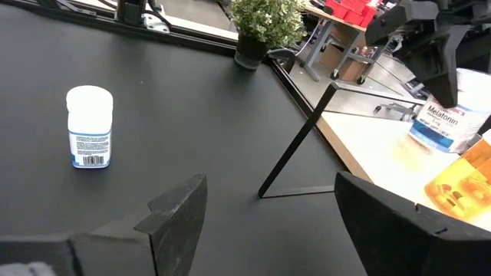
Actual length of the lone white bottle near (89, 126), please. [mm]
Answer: Approximately 92 mm
